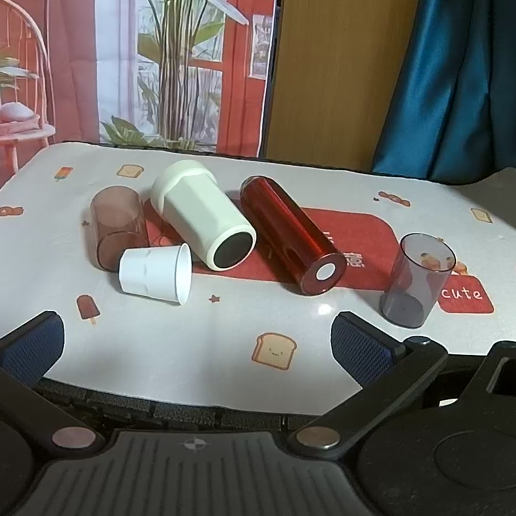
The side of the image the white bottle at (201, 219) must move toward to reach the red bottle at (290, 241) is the right.
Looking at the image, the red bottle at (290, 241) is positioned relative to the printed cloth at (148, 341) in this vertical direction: up.
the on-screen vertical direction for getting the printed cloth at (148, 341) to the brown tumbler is up
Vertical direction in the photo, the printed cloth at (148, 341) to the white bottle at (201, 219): up.
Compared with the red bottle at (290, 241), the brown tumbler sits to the left in the photo.
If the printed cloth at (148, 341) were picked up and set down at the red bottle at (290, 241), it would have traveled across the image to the right.
